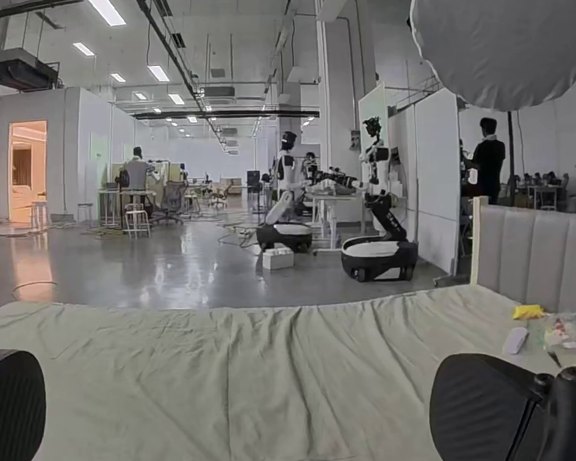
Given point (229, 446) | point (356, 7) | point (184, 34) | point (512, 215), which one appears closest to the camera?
point (229, 446)

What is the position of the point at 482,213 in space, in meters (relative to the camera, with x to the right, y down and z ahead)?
(0.843, -0.049, 1.371)

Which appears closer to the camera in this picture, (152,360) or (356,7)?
(152,360)

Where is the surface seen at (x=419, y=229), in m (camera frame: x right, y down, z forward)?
(1.495, 0.017, 3.806)

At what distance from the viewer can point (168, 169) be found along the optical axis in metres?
6.833

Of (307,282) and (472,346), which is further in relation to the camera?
(307,282)

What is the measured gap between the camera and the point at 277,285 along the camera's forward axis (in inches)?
127.51

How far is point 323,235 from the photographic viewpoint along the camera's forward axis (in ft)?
17.115

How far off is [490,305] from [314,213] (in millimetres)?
5292

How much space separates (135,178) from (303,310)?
573.6cm

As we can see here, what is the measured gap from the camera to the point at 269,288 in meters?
3.123

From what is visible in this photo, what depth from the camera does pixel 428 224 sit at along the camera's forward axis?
11.683 ft

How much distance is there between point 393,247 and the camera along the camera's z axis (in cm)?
316.2

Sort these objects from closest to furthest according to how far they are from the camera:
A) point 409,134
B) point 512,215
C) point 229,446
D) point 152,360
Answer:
point 229,446, point 152,360, point 512,215, point 409,134

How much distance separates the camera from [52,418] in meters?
0.536

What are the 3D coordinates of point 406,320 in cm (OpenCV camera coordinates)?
(40.5, 31.1, 113.5)

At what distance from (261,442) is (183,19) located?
880.0 centimetres

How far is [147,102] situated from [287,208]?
17.172 ft

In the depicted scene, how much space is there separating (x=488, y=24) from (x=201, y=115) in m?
7.074

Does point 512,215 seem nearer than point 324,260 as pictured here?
Yes

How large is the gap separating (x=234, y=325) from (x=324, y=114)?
581.9 cm

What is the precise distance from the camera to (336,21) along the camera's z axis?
5962 millimetres

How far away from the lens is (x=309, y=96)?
7723mm
